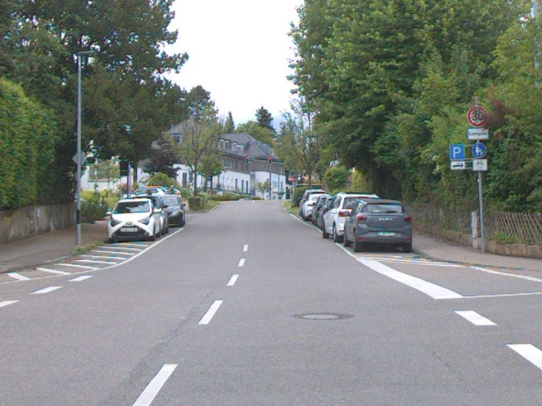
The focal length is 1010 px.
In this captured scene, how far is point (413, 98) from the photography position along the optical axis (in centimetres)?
4465

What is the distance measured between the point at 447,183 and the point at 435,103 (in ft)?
11.5

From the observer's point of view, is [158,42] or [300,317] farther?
[158,42]

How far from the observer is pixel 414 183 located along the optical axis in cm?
4202

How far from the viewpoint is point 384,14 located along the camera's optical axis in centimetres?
4442

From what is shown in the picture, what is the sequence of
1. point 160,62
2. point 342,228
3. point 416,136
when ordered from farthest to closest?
point 160,62, point 416,136, point 342,228

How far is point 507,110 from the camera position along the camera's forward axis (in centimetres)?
2853

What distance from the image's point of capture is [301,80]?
49709 mm

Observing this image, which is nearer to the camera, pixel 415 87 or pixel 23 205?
pixel 23 205

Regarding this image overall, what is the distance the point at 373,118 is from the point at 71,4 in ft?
46.5

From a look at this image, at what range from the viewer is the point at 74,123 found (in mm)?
38450

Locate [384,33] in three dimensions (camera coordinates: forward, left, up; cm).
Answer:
(4472, -505, 721)

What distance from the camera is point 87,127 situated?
128 ft

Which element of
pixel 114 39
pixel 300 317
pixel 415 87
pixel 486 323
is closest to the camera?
pixel 486 323

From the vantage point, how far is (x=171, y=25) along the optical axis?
145ft

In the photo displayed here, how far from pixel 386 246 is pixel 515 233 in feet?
19.9

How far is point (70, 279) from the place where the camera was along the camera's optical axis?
21419mm

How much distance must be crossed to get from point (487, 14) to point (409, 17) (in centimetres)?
385

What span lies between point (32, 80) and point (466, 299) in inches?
996

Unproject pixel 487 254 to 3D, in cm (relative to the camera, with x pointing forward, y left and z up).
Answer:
(2781, -605, -137)

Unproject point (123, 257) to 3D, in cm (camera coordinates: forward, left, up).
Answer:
(2911, 417, -147)

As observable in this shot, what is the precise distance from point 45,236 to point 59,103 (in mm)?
5077
